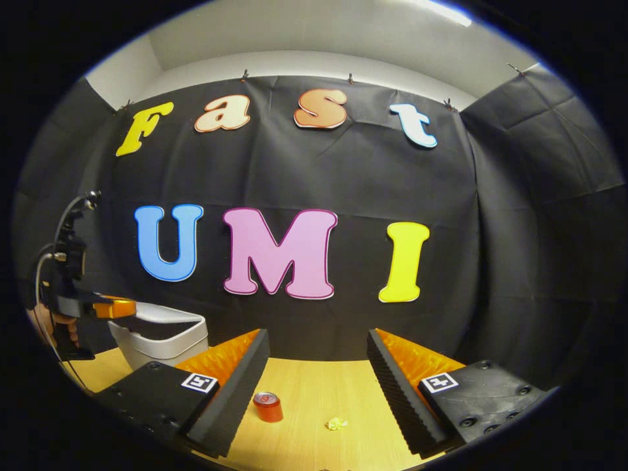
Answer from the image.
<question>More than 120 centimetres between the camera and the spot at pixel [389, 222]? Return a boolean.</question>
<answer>False</answer>
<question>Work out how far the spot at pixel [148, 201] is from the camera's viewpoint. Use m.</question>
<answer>Approximately 0.572 metres.</answer>
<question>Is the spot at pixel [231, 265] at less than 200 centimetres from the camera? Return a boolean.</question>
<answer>True</answer>
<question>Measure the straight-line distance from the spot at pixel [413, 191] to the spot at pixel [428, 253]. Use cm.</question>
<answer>Approximately 25.8 centimetres.</answer>
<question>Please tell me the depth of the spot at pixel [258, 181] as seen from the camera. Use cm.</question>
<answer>Approximately 63.3 centimetres.</answer>
